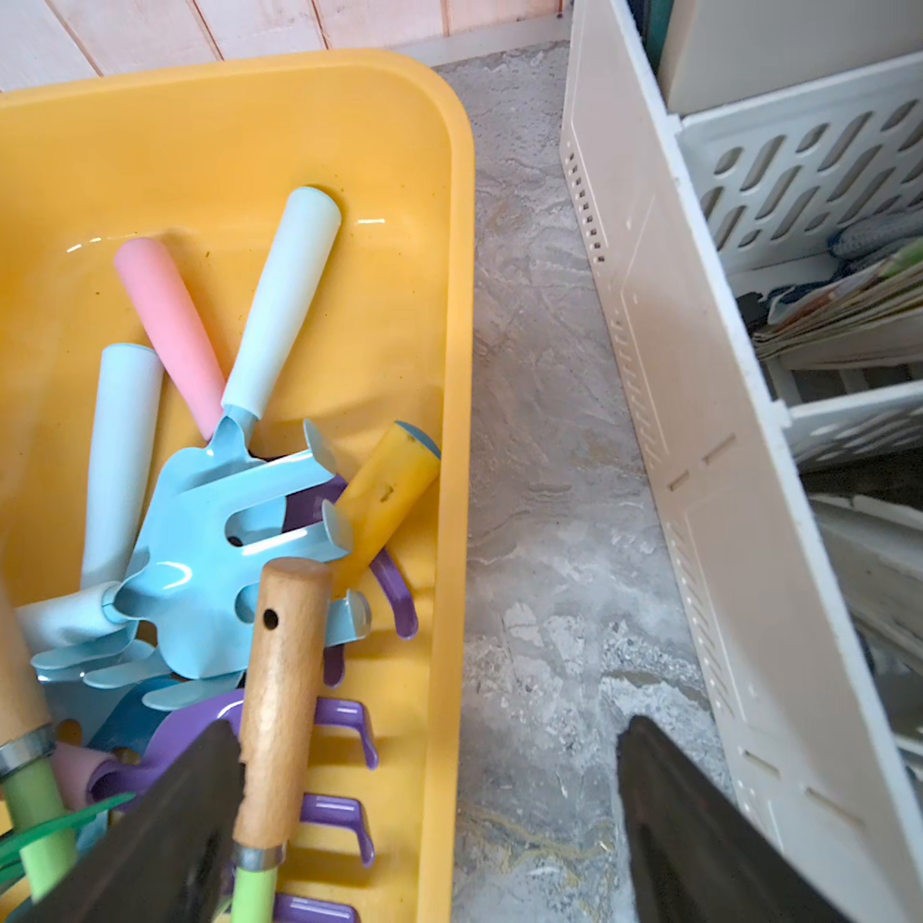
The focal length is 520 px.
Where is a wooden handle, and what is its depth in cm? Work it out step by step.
Position in the image: (287, 668)
Edges: (244, 699), (314, 708)
Size in pixels = sqrt((314 - 244)^2 + (708 - 699)^2) = 71 px
Actual size ≈ 2.2 cm
Distance = focal length * actual size / size in pixels = 520 * 2.2 / 71 = 16.1 cm
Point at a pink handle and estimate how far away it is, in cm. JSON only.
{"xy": [158, 293], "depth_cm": 23.0}
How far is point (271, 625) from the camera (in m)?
0.162
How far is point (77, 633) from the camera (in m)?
0.190
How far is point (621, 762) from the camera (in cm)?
9.7
